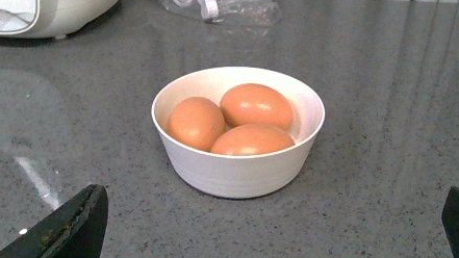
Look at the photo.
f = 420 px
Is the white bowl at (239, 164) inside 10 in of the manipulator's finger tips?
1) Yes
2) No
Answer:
1) Yes
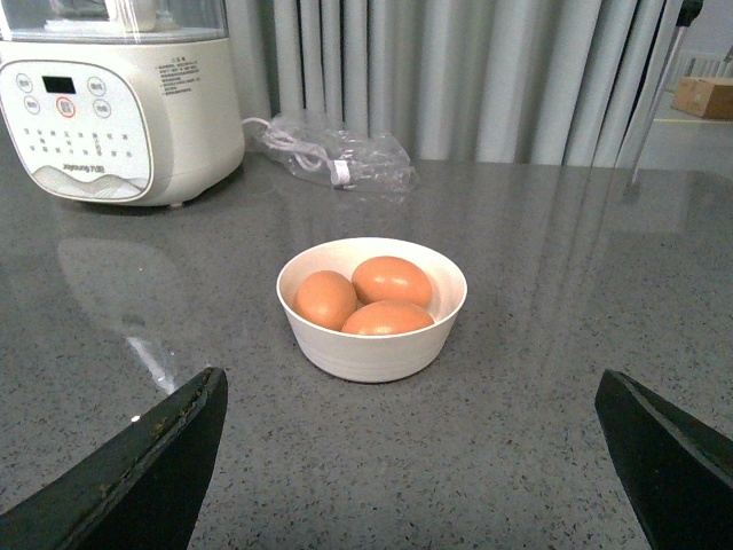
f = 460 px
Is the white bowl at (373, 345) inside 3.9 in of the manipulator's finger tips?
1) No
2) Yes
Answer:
1) No
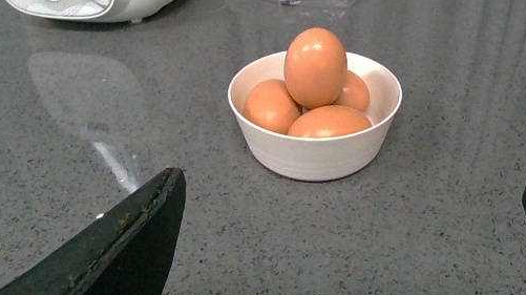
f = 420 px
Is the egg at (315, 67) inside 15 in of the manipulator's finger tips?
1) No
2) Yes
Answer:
2) Yes
